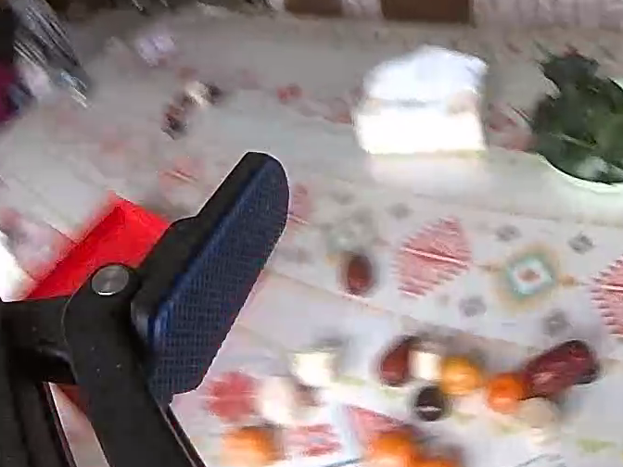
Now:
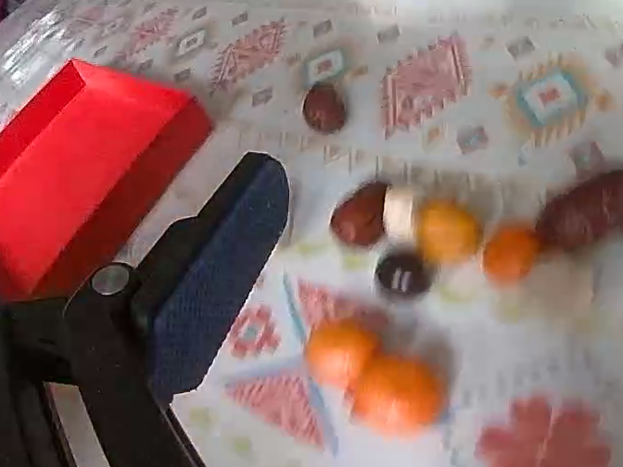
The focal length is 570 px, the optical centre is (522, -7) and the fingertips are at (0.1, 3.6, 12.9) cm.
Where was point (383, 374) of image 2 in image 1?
out of view
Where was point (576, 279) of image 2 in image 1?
[548, 412]
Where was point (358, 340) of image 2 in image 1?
[404, 449]
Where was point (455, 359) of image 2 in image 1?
[467, 459]
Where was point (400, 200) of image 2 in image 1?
[426, 356]
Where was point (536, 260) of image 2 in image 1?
[521, 398]
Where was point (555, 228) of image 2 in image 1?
[534, 378]
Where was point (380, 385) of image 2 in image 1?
out of view
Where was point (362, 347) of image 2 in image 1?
[407, 453]
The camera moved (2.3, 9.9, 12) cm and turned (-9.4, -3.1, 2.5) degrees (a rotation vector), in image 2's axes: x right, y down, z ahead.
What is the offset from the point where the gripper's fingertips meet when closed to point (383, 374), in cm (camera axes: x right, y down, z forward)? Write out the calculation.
In image 1: out of view, so can't triangulate
Depth ≈ 18.8 cm
Right of the camera ≈ -5.6 cm
Down from the camera ≈ 15.4 cm
Offset = (right, down, depth) - fingertips = (-5.6, 15.4, 18.8) - (0.1, 3.6, 12.9) = (-5.7, 11.8, 5.9) cm
If I closed now, would that point be between the fingertips? no
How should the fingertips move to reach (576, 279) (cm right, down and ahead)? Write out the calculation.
In image 1: (548, 412)
Lens distortion: too large to triangulate
Depth ≈ 21.3 cm
Right of the camera ≈ 2.2 cm
Down from the camera ≈ 11.8 cm
Offset = (right, down, depth) - fingertips = (2.2, 11.8, 21.3) - (0.1, 3.6, 12.9) = (2.1, 8.2, 8.4) cm
If I closed now, would that point be between the fingertips? no
